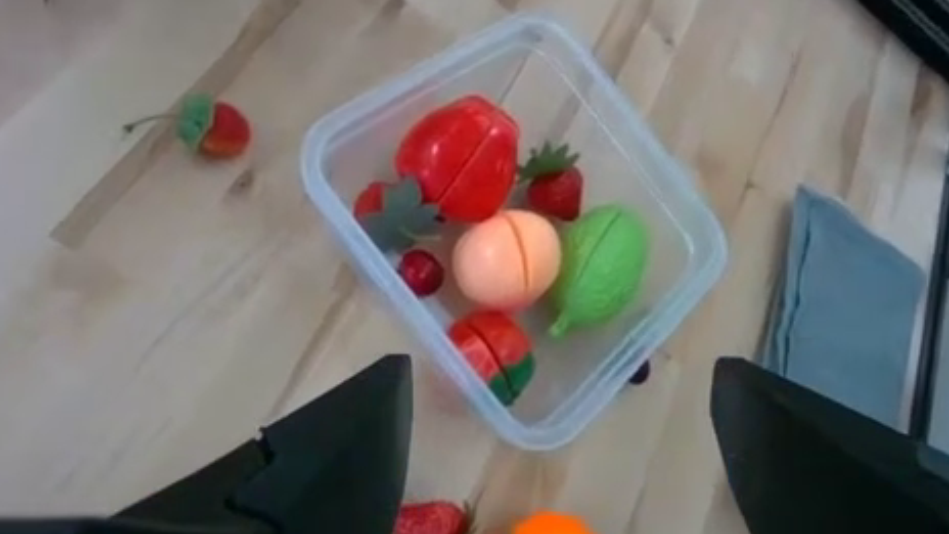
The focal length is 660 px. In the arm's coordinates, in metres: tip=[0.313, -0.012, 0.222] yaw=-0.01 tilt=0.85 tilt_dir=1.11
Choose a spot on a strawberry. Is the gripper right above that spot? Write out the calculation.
Strawberry: pixel (551, 172)
Where the gripper would land: (308, 483)
Error right in the image ≈ 0.104 m
Error up in the image ≈ 0.164 m
Image right, in the arm's axes = (cos(yaw), sin(yaw)) = (cos(-0.01), sin(-0.01)) = (1.000, -0.010)
Image up, in the arm's axes = (-sin(yaw), cos(yaw)) = (0.010, 1.000)
Move = error right × image right + error up × image up = 0.104 × (1.000, -0.010) + 0.164 × (0.010, 1.000) = (0.106, 0.163) m
New position = tip + move = (0.313, -0.012) + (0.106, 0.163) = (0.419, 0.151) m
Length of the move = √(0.106² + 0.163²) = 0.194 m
Lined up (within 0.02 m)? 0.194 ≥ 0.02, so no
